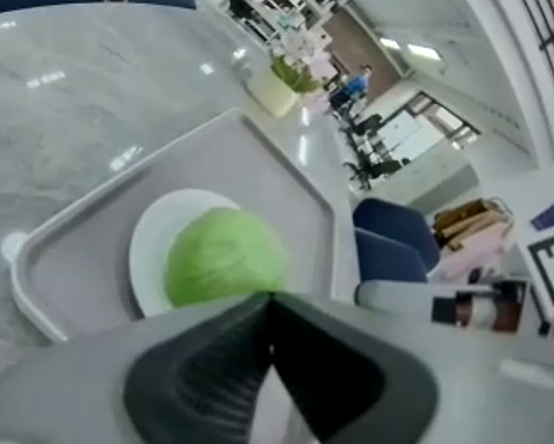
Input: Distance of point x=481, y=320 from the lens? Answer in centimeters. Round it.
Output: Around 16cm.
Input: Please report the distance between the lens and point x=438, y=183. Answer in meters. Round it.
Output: Around 3.76m.
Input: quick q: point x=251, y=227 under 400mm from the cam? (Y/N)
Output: Y.
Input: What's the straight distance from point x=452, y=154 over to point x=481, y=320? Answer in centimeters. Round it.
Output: Around 476cm.
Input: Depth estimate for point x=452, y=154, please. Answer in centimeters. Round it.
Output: Around 381cm.
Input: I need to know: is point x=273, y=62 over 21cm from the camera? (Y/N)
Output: Y.
